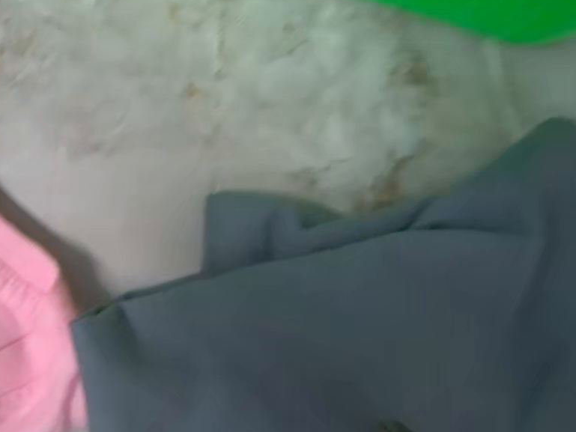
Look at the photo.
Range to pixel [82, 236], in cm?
Approximately 20.7 cm.

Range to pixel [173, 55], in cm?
Approximately 22.3 cm.

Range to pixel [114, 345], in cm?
Approximately 18.3 cm.

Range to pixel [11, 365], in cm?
Approximately 18.5 cm.

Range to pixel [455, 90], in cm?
Approximately 25.4 cm.

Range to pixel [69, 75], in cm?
Approximately 21.0 cm.

